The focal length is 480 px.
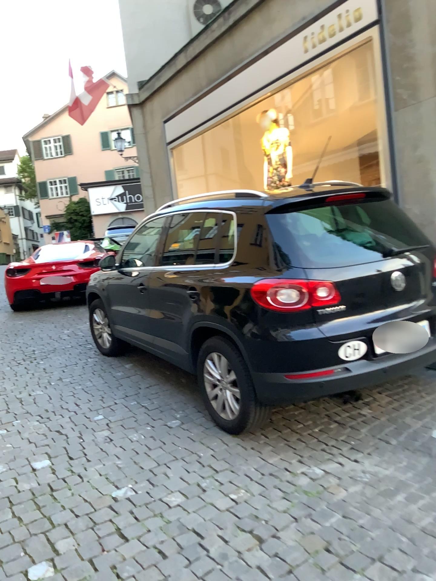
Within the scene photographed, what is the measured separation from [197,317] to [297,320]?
87cm

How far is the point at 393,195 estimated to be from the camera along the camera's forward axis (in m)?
4.30

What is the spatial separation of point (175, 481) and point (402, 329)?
5.35ft

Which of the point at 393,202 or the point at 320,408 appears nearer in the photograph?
the point at 320,408

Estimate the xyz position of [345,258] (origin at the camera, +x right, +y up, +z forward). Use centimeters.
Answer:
(77, 15, 289)

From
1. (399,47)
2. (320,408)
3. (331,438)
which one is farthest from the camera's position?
(399,47)

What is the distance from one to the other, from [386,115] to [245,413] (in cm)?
284

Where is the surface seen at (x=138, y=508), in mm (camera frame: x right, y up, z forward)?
(-401, -1147, 2461)

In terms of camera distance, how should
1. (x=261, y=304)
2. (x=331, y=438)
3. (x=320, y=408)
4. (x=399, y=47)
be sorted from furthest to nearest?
(x=399, y=47) > (x=320, y=408) > (x=331, y=438) > (x=261, y=304)

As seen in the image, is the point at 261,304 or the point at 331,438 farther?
the point at 331,438

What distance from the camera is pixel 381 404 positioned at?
11.7ft

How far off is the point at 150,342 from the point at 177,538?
2328 mm

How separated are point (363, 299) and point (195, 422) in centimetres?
151

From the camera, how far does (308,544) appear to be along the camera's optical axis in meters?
2.10

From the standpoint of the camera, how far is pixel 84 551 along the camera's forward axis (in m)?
2.14

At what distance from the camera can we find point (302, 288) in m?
2.87

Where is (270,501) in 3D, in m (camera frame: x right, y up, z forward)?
(0.27, -1.10, 2.44)

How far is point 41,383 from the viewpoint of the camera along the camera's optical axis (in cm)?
459

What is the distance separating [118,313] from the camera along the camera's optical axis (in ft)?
15.9

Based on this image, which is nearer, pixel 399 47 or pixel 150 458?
pixel 150 458

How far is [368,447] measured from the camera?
2957 millimetres

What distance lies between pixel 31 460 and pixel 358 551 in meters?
2.03

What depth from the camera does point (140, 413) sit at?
3754 millimetres
